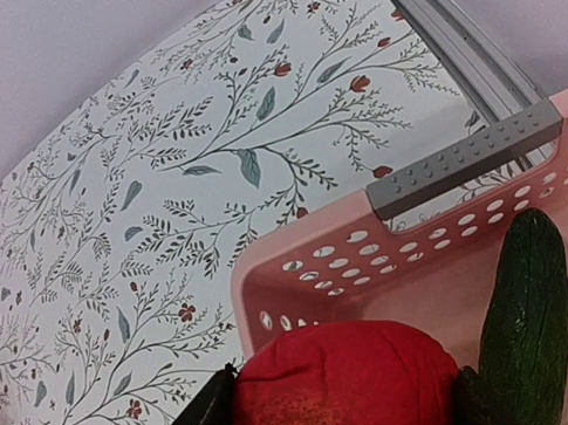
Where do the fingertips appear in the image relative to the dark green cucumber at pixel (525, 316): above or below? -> The fingertips appear below the dark green cucumber at pixel (525, 316) in the image.
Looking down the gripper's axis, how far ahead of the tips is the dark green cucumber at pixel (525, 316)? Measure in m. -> Roughly 0.046 metres ahead of the tips.
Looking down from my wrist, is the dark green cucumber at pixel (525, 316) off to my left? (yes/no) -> No
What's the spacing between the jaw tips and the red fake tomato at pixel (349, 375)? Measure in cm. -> About 2.3 centimetres.
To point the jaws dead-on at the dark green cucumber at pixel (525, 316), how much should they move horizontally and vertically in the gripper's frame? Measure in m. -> You'd move 0.075 metres to the right and 0.024 metres down.
